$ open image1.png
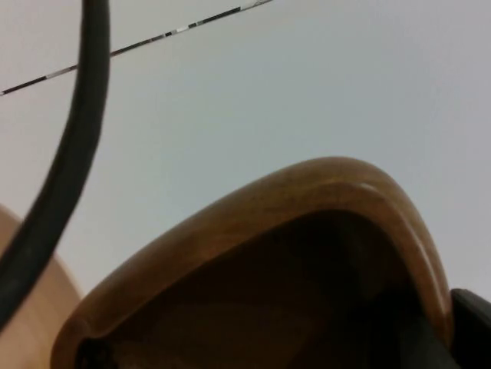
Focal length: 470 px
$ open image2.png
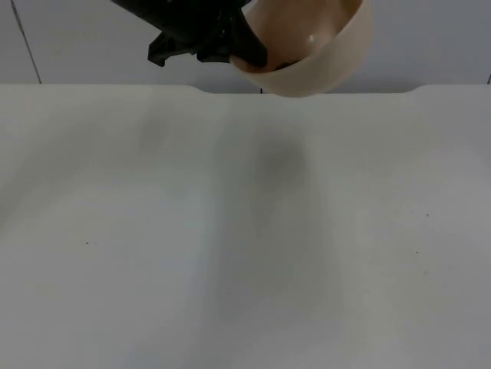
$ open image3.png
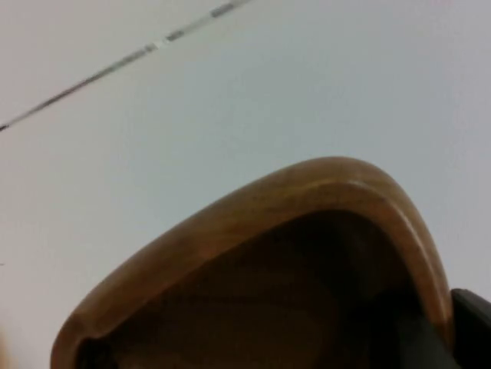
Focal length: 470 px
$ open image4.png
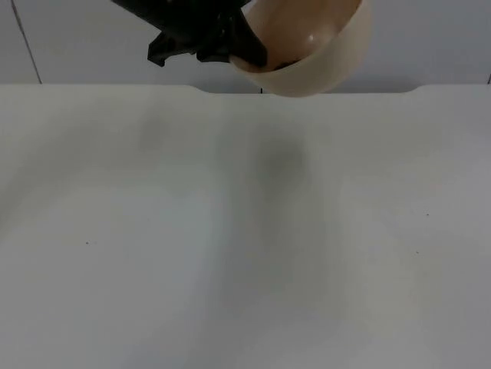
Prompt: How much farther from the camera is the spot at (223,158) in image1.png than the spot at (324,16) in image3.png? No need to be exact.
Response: 6 centimeters

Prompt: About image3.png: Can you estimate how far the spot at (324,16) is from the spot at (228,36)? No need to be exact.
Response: 7 centimeters

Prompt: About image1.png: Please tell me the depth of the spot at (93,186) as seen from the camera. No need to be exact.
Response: 42 centimeters

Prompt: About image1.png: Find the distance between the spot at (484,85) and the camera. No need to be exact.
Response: 34 centimeters

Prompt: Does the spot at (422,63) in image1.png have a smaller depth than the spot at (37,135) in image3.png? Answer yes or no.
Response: yes

